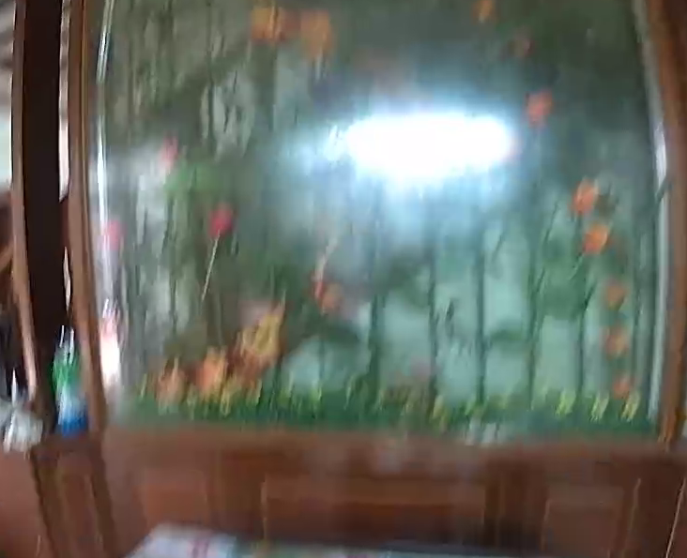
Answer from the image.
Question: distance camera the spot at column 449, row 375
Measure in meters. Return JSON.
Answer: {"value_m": 1.58}

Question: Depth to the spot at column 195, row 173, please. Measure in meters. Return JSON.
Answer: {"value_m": 1.63}

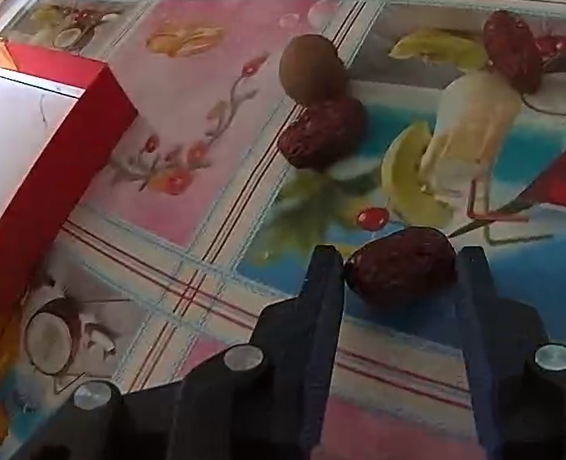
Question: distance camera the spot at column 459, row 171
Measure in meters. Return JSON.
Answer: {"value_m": 0.14}

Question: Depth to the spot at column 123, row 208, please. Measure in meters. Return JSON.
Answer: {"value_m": 0.19}

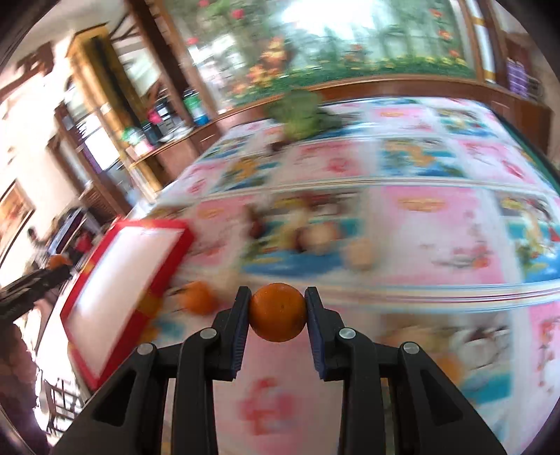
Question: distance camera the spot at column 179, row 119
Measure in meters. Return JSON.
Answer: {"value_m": 1.41}

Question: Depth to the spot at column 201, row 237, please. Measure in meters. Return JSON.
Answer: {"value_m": 0.28}

